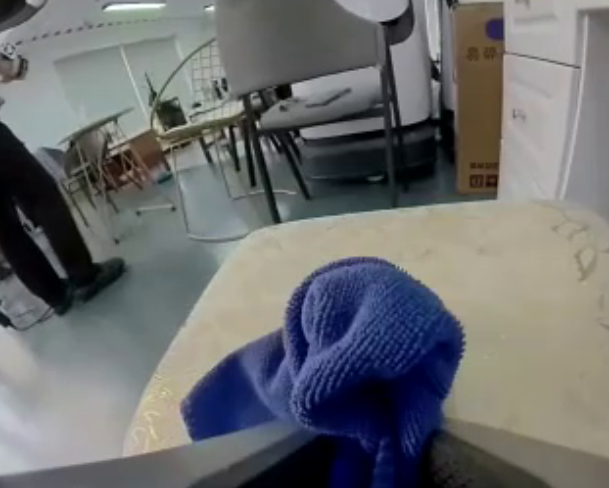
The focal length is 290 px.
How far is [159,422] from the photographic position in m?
0.146

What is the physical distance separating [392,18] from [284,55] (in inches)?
24.32

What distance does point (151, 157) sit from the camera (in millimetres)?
3024

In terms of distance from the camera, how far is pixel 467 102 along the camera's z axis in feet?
2.819

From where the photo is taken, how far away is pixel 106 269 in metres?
1.355

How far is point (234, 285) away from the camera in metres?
0.226

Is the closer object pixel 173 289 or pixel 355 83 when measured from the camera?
pixel 355 83

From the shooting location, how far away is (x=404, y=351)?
69mm

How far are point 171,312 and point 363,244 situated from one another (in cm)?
95.1

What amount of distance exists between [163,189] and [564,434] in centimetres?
275.6

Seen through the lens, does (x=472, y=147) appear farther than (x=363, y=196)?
No

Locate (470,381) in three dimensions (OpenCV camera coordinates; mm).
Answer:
(72, 61, 109)

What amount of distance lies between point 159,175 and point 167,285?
81.94 inches

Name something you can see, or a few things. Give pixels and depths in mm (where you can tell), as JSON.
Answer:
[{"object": "seat", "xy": [580, 312], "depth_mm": 109}, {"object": "person", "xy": [4, 179]}, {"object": "cloth", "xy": [359, 341]}]

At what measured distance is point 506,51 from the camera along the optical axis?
1.747 ft

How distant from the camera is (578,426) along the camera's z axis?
0.239 feet

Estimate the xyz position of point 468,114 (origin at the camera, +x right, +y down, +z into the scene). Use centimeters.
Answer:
(54.7, -46.2, 88.0)

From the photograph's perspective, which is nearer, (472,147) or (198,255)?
(472,147)
